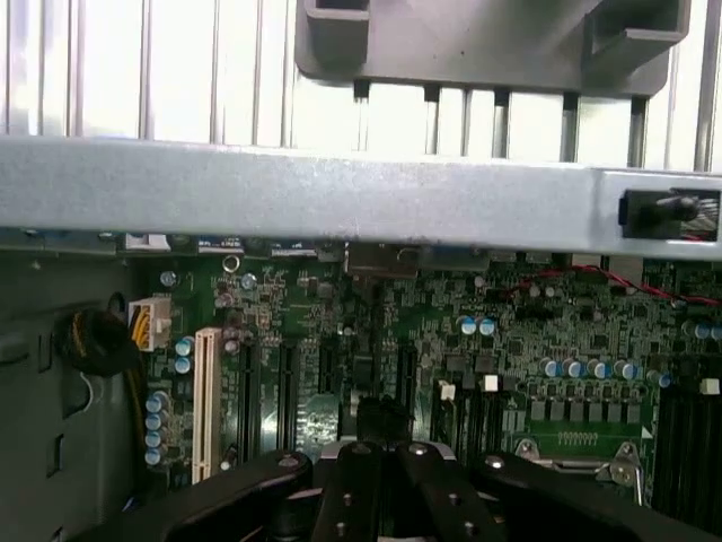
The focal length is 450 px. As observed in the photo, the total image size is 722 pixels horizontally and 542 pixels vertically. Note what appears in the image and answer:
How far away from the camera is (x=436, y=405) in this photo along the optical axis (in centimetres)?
23.5

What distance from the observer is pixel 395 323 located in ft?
0.768

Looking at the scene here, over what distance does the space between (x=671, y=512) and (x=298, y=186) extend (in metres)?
0.280

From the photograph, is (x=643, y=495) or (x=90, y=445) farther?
(x=643, y=495)

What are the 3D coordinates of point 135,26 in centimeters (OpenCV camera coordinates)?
(-12.3, -13.7, 24.1)

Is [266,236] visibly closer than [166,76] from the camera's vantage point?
Yes

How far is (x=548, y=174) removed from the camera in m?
0.082

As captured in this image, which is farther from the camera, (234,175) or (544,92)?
(544,92)

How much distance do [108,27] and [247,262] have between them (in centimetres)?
15.1

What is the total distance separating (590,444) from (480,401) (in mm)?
68

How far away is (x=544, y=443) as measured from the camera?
0.779 feet

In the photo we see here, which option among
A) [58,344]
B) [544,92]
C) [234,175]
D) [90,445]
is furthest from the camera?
[544,92]

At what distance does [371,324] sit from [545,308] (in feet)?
0.297

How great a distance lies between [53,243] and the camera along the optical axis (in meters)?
0.121

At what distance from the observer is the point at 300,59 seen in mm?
242

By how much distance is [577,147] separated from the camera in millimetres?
253

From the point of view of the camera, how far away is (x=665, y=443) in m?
0.238

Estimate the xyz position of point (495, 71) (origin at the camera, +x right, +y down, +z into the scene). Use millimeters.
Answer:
(75, -114, 245)

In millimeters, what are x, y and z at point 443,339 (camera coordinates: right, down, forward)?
(44, 33, 235)

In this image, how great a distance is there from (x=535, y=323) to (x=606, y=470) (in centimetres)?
8.9

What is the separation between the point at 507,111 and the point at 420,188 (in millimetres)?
202

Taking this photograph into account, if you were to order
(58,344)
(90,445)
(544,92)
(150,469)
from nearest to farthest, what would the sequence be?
(58,344) < (90,445) < (150,469) < (544,92)

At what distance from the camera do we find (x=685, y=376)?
0.233m
